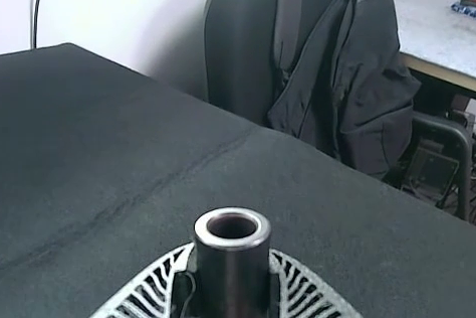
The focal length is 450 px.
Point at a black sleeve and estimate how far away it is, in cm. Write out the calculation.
Location: (232, 300)
Edges: (196, 282), (269, 282)
Span in pixels = 269 - 196 = 73 px
Physical span ≈ 2.0 cm
Depth = focal length · physical span / span in pixels = 450 · 2.0 / 73 = 12.3 cm
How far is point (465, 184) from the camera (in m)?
0.934
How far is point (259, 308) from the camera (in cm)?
12.3
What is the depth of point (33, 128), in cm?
44.6
